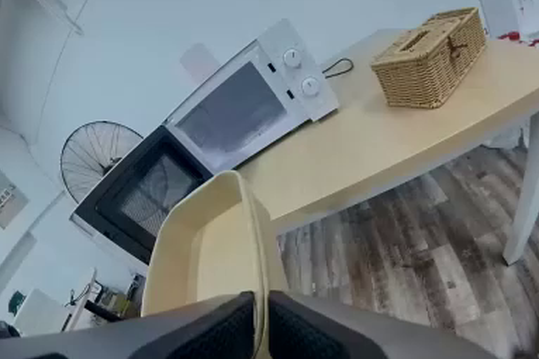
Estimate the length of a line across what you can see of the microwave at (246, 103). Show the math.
Physical size ≈ 24.9 cm
Edges: (222, 66), (272, 141)
Size in pixels = √((272 - 222)² + (141 - 66)²) = 90 px
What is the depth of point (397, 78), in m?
0.325
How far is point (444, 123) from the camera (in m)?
0.270
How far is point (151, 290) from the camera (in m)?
0.170
